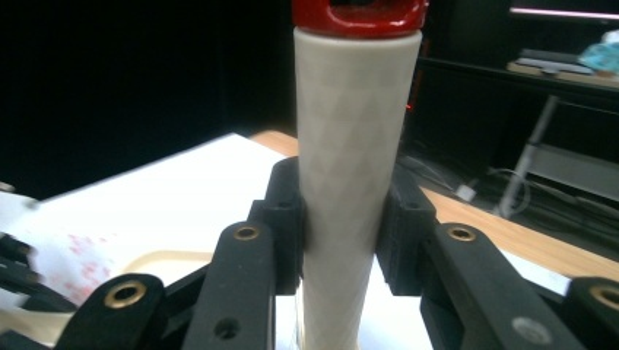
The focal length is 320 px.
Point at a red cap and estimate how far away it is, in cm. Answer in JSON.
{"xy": [386, 18], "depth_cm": 5.9}
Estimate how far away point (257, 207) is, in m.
0.082
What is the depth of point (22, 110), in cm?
77.2
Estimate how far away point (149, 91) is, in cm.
103.3
